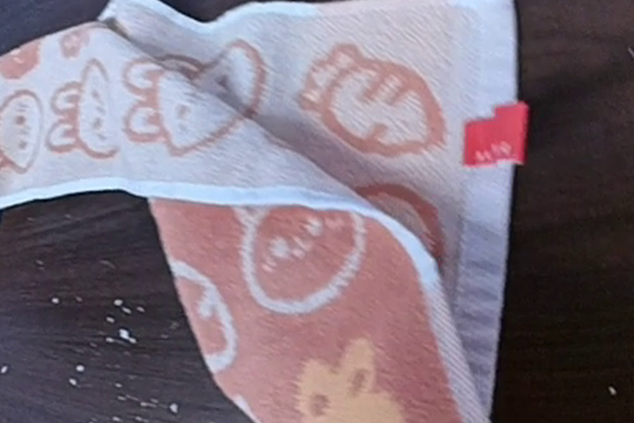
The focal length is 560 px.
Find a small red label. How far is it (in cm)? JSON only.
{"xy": [495, 140], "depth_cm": 17.7}
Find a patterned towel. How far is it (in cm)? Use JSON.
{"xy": [289, 135], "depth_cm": 21.3}
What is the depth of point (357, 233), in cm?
17.3
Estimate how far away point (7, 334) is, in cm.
27.6
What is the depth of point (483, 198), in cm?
18.0
